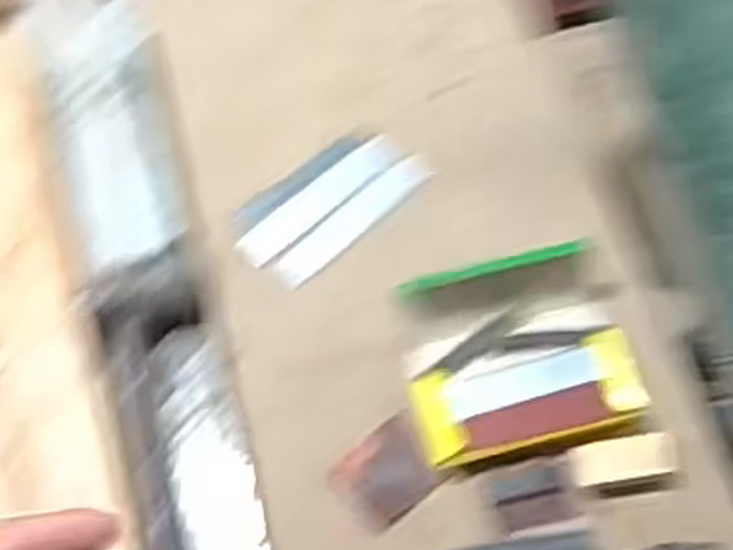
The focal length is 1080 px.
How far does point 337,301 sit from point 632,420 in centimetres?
20.2

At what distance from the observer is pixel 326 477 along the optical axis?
0.667 m

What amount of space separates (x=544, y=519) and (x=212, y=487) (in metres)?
0.204

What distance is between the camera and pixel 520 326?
0.672 meters

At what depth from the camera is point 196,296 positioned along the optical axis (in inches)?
28.44

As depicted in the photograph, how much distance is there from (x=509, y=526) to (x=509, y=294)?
140 mm

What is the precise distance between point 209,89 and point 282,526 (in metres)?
0.316

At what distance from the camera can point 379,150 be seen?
74.7 centimetres

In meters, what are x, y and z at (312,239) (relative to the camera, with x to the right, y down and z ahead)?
(-0.036, -0.024, 0.724)

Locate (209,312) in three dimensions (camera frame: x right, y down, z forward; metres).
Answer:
(-0.104, 0.025, 0.718)

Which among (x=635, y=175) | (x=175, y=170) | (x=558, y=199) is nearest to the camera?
(x=558, y=199)

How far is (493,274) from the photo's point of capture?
0.664 meters

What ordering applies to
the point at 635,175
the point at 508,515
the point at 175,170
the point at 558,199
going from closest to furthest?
1. the point at 508,515
2. the point at 558,199
3. the point at 175,170
4. the point at 635,175

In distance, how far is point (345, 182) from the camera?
2.431 ft

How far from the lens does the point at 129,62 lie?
817 millimetres

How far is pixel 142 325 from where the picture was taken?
2.275 ft

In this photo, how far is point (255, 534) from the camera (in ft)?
2.169

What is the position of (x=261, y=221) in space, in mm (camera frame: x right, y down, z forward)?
(-71, -36, 731)

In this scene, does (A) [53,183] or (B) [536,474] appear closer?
(B) [536,474]

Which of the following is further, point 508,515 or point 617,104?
point 617,104

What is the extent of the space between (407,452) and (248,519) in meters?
0.105

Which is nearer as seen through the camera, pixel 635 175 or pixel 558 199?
pixel 558 199

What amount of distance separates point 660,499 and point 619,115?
0.484 m
